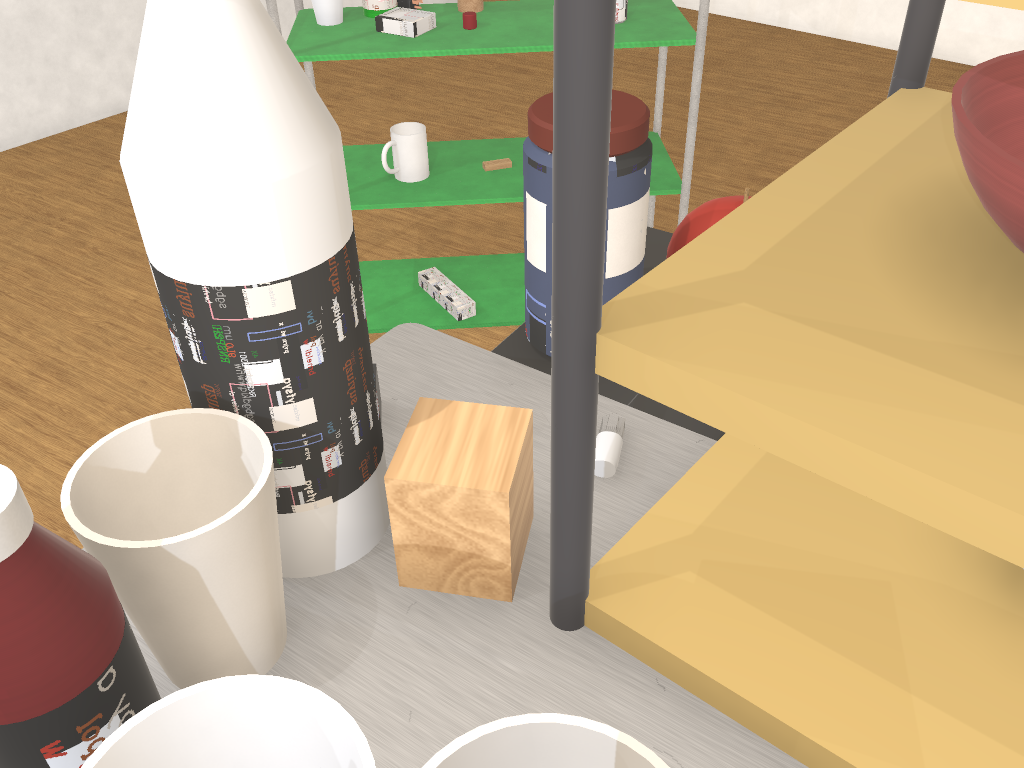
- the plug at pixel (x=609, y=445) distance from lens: 45.9 centimeters
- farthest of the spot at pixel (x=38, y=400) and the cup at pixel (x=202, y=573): The spot at pixel (x=38, y=400)
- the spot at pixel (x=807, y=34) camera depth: 360.2 centimeters
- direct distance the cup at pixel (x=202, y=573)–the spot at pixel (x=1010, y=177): 28.4 centimeters
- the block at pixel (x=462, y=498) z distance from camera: 36.5 centimeters
